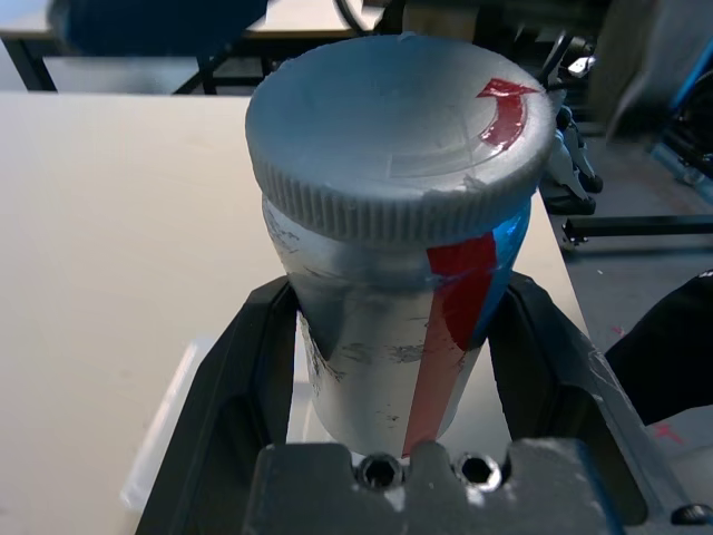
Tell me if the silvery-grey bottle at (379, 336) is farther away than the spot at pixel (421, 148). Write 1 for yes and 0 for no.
1

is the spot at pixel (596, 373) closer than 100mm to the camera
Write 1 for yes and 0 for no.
1

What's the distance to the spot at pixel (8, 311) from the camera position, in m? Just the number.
0.325

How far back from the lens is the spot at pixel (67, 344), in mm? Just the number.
301

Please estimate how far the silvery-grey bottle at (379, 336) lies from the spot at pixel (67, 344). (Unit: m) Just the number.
0.295

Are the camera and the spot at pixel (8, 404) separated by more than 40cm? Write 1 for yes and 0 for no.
0

